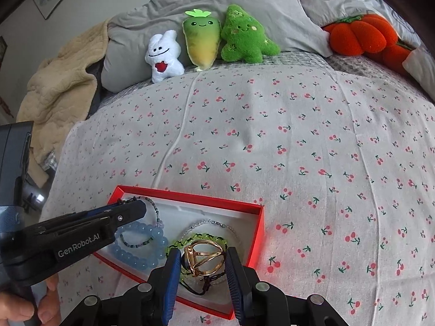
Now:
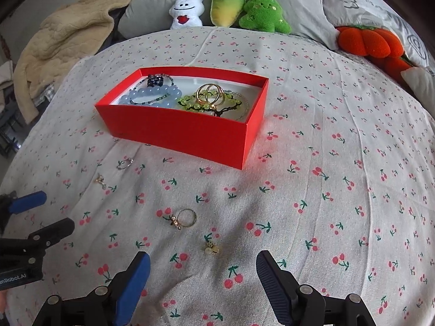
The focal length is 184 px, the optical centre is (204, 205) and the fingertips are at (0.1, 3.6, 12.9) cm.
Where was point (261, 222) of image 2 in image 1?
out of view
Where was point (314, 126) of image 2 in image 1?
[324, 232]
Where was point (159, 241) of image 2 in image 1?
out of view
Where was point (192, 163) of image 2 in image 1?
[193, 311]
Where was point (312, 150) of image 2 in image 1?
[319, 274]
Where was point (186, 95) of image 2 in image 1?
[172, 243]
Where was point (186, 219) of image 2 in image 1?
out of view
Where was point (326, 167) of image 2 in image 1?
[331, 293]
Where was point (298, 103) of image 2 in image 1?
[306, 198]
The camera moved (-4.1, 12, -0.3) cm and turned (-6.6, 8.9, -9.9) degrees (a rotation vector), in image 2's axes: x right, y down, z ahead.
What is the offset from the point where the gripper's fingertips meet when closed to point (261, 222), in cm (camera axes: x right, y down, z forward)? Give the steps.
Same point in image 1: out of view, so can't triangulate
Estimated depth ≈ 13.5 cm
Right of the camera = (x − centre x) × depth / focal length = (261 − 204) × 13.5 / 184 = 4.2 cm
Down from the camera = (y − centre y) × depth / focal length = (222 − 205) × 13.5 / 184 = 1.2 cm
From the fingertips = (right, down, depth) − fingertips = (4.2, 1.2, 13.5) − (0.1, 3.6, 12.9) = (4.1, -2.4, 0.6) cm
If I closed now, would that point be between the fingertips? no
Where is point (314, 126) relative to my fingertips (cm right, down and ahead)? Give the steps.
Same point in image 1: (324, 232)
Lens distortion: too large to triangulate
Estimated depth ≈ 17.4 cm
Right of the camera ≈ 13.0 cm
Down from the camera ≈ -9.4 cm
From the fingertips = (right, down, depth) − fingertips = (13.0, -9.4, 17.4) − (0.1, 3.6, 12.9) = (12.9, -13.0, 4.5) cm
If I closed now, would that point be between the fingertips? no
